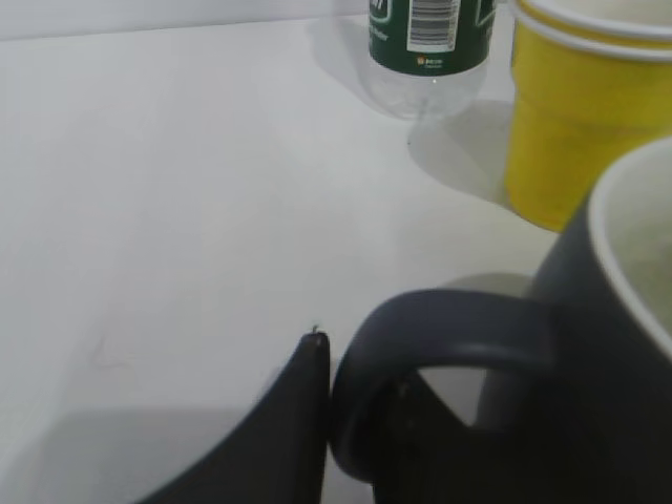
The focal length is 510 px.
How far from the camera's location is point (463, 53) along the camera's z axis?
0.744 feet

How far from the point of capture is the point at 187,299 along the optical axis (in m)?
0.178

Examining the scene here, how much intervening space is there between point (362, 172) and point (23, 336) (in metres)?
0.140

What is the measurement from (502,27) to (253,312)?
252 mm

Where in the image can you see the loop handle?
[420,348]

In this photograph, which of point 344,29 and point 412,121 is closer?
point 412,121

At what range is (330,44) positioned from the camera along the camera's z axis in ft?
1.031

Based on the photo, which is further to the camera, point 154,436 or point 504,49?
point 504,49

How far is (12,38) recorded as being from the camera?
33.8 centimetres

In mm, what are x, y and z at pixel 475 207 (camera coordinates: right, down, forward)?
(56, -11, 207)

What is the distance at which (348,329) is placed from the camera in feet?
0.548

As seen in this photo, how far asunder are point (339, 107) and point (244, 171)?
0.066 metres

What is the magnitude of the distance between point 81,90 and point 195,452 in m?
0.222

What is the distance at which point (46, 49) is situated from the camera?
322 mm

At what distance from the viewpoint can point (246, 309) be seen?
0.174m

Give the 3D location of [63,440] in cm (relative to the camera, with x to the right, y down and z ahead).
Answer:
(-7.5, 5.7, 14.4)

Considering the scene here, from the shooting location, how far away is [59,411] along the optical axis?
5.92 inches

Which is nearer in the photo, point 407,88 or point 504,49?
point 407,88
